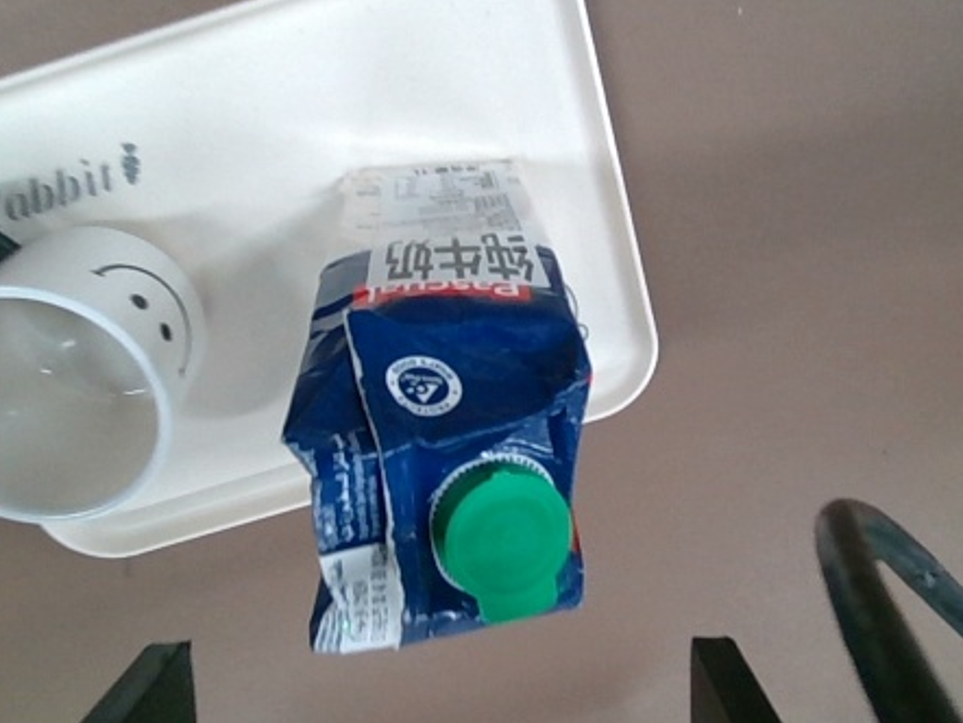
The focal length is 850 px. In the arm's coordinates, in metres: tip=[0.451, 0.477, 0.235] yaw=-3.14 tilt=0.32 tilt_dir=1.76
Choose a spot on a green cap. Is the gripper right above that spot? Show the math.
Green cap: pixel (500, 545)
Going straight down, the gripper lands at: (440, 578)
Gap right in the picture ≈ 0.013 m
Gap up in the picture ≈ 0.009 m
Picture right, in the arm's axes = (cos(yaw), sin(yaw)) = (cos(-3.14), sin(-3.14)) = (-1.000, -0.002)
Picture up, in the arm's axes = (-sin(yaw), cos(yaw)) = (0.002, -1.000)
Move = gap right · picture right + gap up · picture up = 0.013 · (-1.000, -0.002) + 0.009 · (0.002, -1.000) = (-0.013, -0.009) m
New position = tip + move = (0.451, 0.477) + (-0.013, -0.009) = (0.438, 0.468) m
Distance to move = √((-0.013)² + (-0.009)²) = 0.016 m
Lined up (within 0.02 m)? 0.016 < 0.02, so yes
